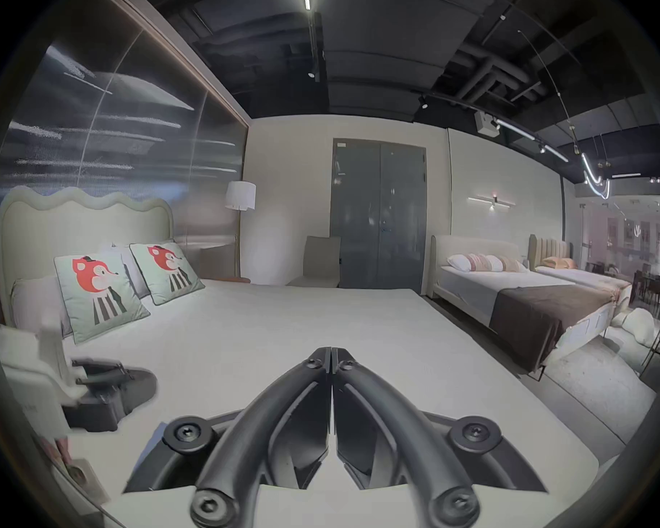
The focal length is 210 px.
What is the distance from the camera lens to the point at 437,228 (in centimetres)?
284.5

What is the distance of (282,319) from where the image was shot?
0.86 metres

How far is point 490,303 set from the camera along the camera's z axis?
1475 millimetres

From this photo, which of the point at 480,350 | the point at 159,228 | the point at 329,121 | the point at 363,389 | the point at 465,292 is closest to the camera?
the point at 363,389

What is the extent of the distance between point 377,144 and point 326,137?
77.2 centimetres

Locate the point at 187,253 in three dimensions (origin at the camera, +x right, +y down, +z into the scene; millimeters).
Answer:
(-1443, -96, 1769)

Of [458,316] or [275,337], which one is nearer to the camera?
[275,337]

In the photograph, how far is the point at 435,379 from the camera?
456 mm

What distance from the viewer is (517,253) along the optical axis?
257.5 centimetres

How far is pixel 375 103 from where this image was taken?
2282 millimetres

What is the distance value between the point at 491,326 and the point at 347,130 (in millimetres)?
3104

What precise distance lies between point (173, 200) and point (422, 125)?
11.656 feet

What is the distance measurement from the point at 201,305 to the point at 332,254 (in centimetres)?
137.6

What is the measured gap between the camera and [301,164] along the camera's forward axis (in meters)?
2.76

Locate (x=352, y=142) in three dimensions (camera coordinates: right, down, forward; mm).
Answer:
(325, -1797, 2701)

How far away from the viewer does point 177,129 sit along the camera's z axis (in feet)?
4.26

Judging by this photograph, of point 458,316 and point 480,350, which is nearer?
point 480,350

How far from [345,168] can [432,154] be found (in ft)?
4.71

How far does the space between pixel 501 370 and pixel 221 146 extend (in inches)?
124.29

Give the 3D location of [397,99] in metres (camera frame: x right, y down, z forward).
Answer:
(0.897, -2.233, 2.101)

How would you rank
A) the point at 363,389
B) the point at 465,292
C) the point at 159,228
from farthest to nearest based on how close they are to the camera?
the point at 465,292 → the point at 159,228 → the point at 363,389

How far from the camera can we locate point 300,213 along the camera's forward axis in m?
2.85

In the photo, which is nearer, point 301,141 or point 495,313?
point 495,313
